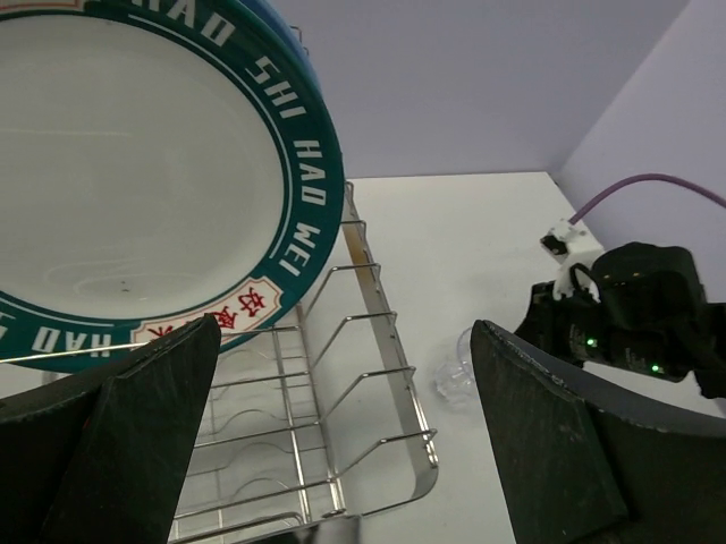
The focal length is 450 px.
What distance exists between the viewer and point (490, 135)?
0.876m

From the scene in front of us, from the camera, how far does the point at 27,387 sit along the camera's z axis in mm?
501

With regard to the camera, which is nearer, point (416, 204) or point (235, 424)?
point (235, 424)

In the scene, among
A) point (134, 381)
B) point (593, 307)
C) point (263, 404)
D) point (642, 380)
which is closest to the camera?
point (134, 381)

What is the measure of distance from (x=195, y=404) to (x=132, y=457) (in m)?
0.036

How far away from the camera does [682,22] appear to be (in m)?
0.768

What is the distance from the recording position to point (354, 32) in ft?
2.024

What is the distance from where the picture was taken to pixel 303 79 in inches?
7.08

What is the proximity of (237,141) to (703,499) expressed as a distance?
7.76 inches

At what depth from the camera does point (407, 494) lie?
543 mm

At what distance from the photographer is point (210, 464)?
510 mm

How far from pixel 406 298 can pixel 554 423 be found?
0.632 meters

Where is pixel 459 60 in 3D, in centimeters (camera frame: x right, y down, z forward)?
(15.8, -34.4, 70.8)

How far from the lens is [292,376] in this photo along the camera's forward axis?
1.941 feet

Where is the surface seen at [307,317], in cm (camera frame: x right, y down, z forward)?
(-7.8, 6.3, 65.3)

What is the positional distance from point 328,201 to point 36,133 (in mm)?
124

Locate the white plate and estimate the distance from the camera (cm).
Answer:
(136, 192), 20.5 cm

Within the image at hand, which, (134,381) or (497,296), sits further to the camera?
(497,296)
